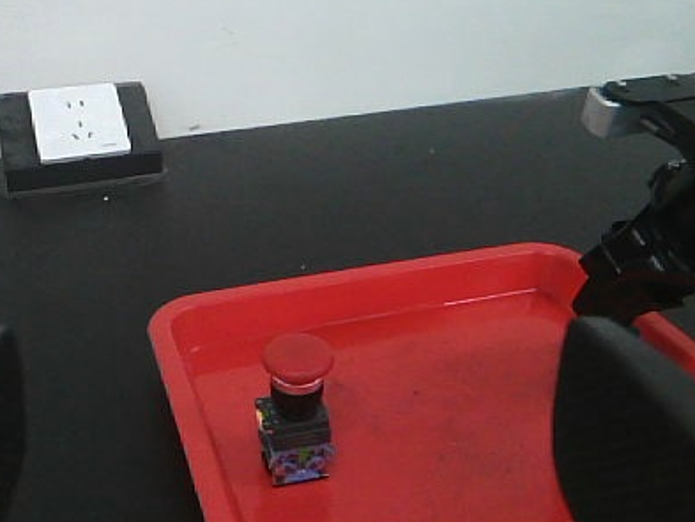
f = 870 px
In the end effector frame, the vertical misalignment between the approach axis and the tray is 272 mm down.
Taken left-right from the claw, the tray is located 82 mm right.
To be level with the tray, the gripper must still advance 276 mm.
